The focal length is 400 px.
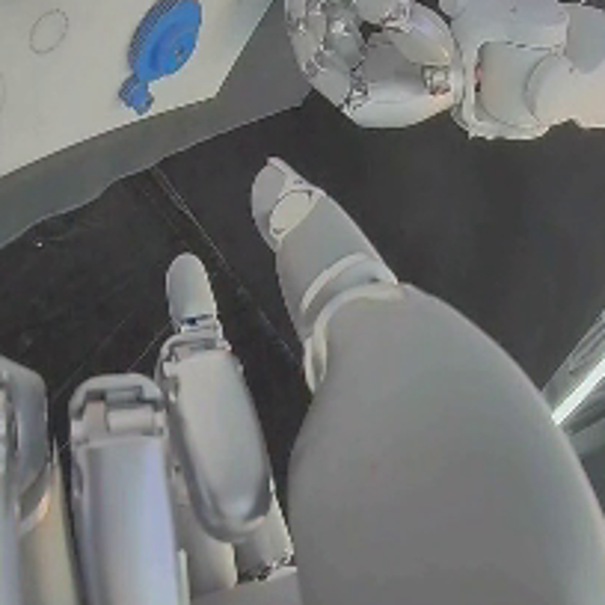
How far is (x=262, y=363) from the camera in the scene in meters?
0.888

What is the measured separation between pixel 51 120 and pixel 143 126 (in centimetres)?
12.9

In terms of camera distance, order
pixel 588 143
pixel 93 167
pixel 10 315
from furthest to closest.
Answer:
pixel 588 143, pixel 10 315, pixel 93 167

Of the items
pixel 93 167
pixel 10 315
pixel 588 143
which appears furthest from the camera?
pixel 588 143

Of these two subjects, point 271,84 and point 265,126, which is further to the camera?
point 265,126

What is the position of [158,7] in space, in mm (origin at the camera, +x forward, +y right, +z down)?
(239, -97, -163)

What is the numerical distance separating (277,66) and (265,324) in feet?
1.539

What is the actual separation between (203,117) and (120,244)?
1.260 feet

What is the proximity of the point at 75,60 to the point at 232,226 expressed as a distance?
66.5 cm

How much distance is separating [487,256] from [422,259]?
158 mm

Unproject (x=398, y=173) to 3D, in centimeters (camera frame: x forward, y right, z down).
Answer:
(84.5, 20.8, -22.6)

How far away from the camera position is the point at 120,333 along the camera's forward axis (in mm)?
769

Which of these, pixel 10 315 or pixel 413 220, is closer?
pixel 10 315

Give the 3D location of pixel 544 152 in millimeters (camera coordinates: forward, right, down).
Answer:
(778, 534, -274)

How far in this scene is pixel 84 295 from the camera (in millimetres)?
695

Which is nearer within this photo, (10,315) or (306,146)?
(10,315)

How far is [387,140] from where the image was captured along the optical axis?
82.9 centimetres

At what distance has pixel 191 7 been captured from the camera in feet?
0.840

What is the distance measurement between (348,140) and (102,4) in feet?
2.258

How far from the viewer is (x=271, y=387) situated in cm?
89.2

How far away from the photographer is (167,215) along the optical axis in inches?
33.20

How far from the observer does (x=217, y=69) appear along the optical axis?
400mm

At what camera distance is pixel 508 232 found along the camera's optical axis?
85.6 centimetres
